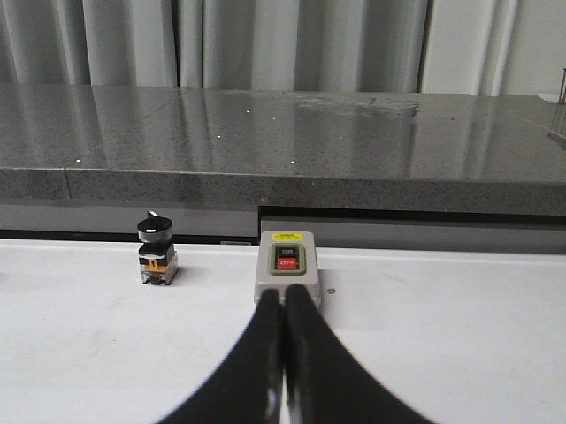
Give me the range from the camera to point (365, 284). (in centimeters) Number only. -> 46.5
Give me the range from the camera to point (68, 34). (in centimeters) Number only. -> 105.7
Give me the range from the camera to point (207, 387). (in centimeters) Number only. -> 7.0
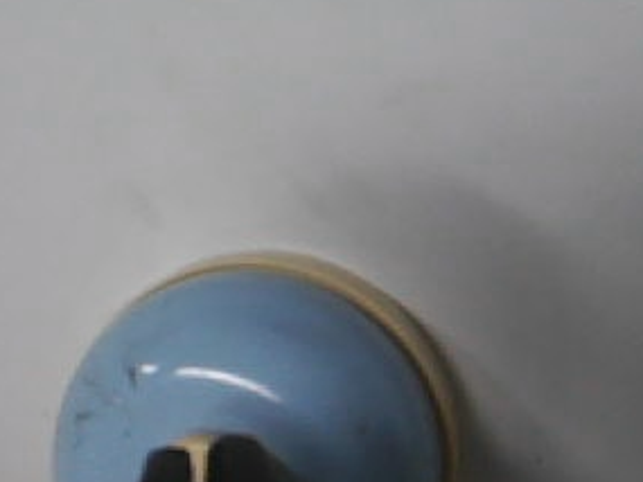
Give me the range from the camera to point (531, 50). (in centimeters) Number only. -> 18.1
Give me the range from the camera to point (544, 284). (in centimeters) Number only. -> 18.2
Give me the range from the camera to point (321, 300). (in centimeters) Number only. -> 16.3
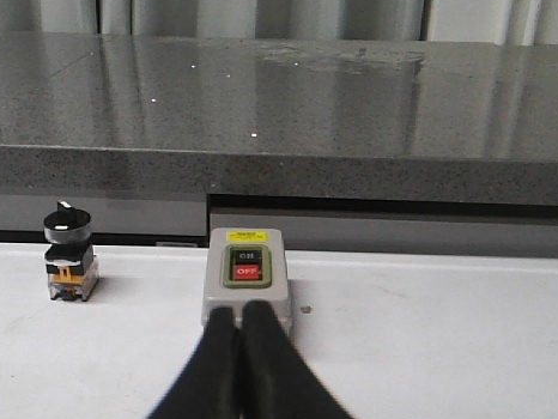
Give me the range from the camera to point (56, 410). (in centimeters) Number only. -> 35.3
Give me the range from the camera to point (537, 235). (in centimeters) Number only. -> 54.6
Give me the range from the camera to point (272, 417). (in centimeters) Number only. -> 7.6
